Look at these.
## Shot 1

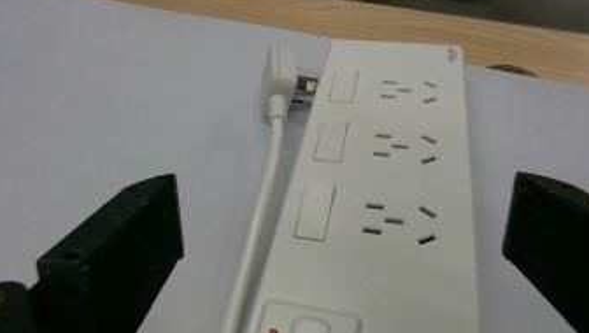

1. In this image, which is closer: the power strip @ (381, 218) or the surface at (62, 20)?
the power strip @ (381, 218)
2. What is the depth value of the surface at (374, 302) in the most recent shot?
14.5 centimeters
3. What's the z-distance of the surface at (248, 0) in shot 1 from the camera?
39.9 centimeters
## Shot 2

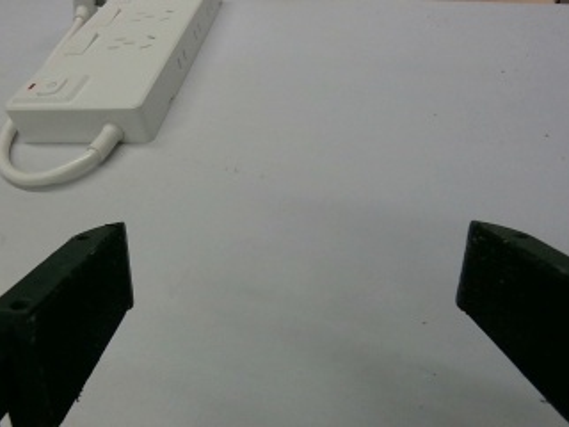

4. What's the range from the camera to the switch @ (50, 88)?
21.8 centimeters
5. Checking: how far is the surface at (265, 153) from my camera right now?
20.6 centimeters
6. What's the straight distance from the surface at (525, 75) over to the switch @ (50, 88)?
28.5 centimeters
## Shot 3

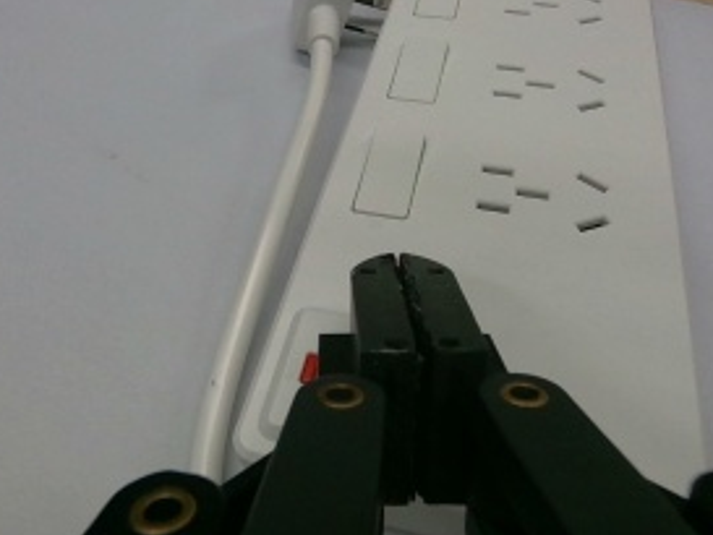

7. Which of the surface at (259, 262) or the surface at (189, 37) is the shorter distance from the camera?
the surface at (259, 262)
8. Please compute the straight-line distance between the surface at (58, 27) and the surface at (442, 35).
16.8 centimeters
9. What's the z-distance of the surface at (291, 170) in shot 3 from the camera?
15.7 centimeters
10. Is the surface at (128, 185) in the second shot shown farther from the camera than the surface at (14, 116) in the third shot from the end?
no
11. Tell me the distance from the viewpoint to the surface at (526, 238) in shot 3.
13.1 centimeters
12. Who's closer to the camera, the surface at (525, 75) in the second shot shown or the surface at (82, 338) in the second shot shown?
the surface at (82, 338) in the second shot shown
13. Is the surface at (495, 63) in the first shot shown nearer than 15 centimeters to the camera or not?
no
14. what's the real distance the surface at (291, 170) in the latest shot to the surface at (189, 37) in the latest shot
11.3 centimeters
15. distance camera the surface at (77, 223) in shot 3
17.2 centimeters
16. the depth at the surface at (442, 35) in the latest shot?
18.0 centimeters
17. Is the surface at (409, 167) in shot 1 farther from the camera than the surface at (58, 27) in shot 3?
no
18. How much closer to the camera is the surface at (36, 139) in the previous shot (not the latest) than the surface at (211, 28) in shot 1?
11.1 centimeters
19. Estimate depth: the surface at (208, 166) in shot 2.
20.2 centimeters
